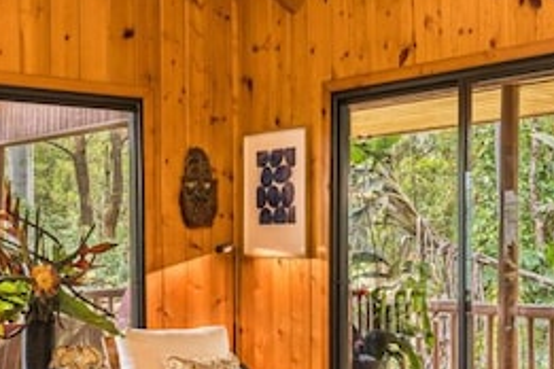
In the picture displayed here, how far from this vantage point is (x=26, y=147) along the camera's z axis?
17.4ft

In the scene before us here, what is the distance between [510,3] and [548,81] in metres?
0.41

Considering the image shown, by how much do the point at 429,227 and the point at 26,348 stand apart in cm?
210

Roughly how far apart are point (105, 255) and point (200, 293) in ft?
2.17

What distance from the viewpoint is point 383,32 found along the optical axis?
5200 mm

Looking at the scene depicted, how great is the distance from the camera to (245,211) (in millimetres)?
6020

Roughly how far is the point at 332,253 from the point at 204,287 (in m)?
0.89

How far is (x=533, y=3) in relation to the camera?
446 cm

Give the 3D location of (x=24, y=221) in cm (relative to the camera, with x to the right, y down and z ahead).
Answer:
(-122, 18, 469)

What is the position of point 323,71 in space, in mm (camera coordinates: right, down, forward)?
(264, -640, 5544)

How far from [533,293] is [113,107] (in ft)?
8.45

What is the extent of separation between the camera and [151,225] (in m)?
5.67

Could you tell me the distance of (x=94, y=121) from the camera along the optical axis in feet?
18.3

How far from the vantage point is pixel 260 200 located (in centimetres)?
591

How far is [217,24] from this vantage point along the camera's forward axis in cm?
599

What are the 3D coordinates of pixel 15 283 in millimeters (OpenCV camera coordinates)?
(-1154, 437, 4279)

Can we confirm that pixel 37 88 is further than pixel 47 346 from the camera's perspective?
Yes

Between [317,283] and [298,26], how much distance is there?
150cm

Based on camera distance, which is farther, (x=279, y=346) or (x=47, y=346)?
(x=279, y=346)

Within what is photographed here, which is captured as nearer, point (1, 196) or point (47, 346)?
point (47, 346)

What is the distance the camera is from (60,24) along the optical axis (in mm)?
5362
